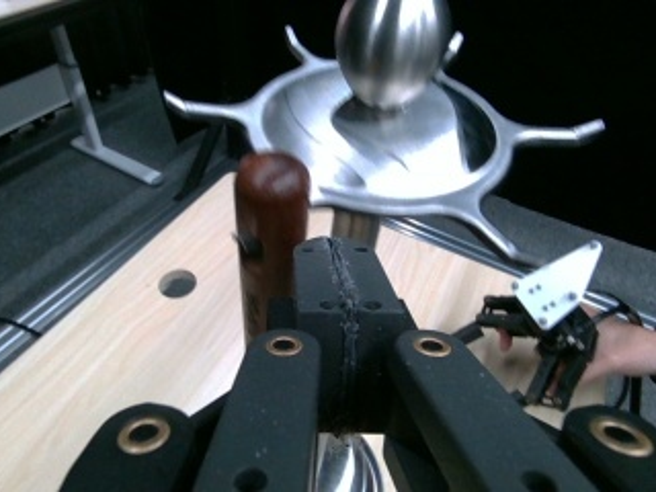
measured depth of the surface at x=476, y=70:
127 cm
the surface at x=195, y=169 distance to camera:
168 cm
which farther the surface at x=513, y=367 or the surface at x=91, y=386:
the surface at x=513, y=367
camera-to-surface at x=577, y=370 distance:
43 cm
the surface at x=152, y=103 distance from viewpoint:
216 cm
range to the surface at x=632, y=288:
155 cm
true distance the surface at x=577, y=370 to the surface at x=195, y=169:
151 cm
